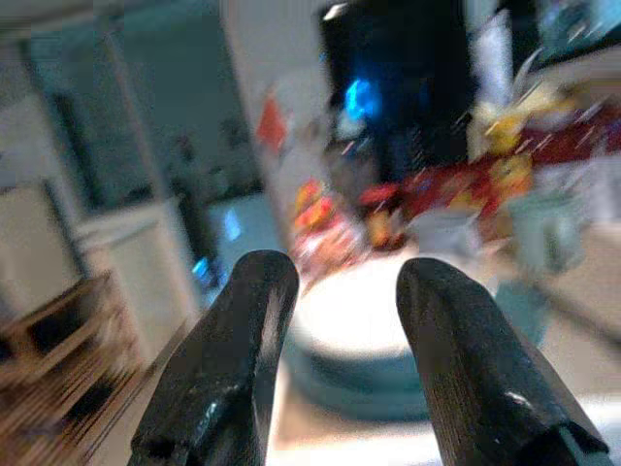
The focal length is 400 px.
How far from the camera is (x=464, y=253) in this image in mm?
449

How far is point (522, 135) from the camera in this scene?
592 mm

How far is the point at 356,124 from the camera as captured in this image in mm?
694

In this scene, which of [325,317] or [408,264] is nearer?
[408,264]

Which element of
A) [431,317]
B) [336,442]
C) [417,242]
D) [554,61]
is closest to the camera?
[431,317]

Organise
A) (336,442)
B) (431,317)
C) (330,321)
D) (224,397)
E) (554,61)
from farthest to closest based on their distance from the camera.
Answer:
(554,61) > (330,321) > (336,442) > (431,317) > (224,397)

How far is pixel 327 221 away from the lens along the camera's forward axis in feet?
1.92

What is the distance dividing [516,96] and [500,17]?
0.505ft

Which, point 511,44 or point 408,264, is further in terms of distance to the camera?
point 511,44

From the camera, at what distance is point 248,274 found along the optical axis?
83 mm

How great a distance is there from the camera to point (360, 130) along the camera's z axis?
695 millimetres

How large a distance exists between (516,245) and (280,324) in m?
0.47

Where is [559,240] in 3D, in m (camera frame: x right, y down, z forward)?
(0.270, 0.007, 0.433)

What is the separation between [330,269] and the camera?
1.915 ft

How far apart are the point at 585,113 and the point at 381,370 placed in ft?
1.65

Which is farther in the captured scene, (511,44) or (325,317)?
(511,44)

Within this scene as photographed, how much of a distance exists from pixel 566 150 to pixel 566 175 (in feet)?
0.11

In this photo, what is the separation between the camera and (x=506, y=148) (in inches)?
25.48

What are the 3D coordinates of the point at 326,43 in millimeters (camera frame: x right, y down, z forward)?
(25, -382, 785)

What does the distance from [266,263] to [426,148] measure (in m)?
0.76

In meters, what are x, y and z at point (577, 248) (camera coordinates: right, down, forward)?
(0.300, 0.016, 0.447)

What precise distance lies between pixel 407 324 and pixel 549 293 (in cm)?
36.6

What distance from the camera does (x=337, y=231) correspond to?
589 mm
